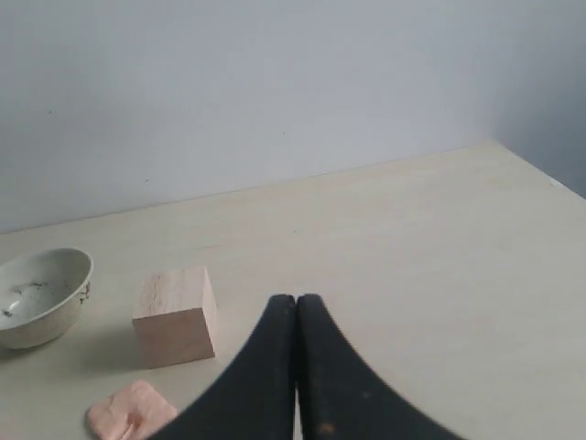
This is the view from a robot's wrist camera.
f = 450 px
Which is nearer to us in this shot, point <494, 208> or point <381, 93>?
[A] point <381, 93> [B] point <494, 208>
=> [B]
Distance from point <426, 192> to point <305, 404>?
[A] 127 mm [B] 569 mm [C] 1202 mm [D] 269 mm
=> [B]
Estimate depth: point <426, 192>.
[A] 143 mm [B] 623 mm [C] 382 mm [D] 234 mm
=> [B]
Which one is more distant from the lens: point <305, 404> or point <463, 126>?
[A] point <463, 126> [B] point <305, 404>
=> [A]
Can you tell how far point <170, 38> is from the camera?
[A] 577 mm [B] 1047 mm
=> [A]
